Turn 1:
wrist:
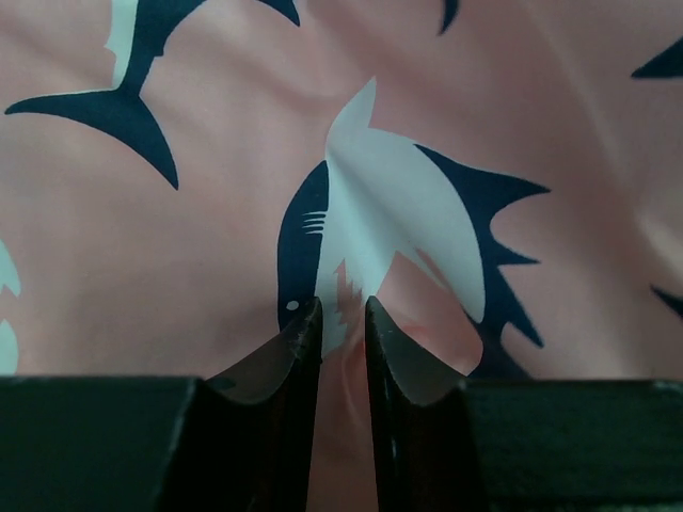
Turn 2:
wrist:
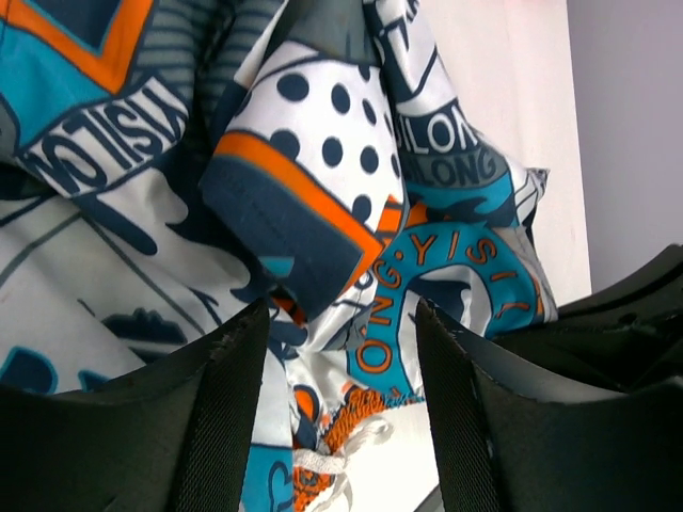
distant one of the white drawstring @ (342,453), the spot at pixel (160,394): the white drawstring @ (342,453)
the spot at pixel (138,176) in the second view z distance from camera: 15cm
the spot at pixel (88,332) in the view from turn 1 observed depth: 14cm
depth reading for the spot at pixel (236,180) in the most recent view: 14cm
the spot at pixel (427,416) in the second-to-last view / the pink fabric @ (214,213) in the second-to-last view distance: 13cm
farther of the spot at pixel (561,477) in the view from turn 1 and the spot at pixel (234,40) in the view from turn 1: the spot at pixel (234,40) in the view from turn 1
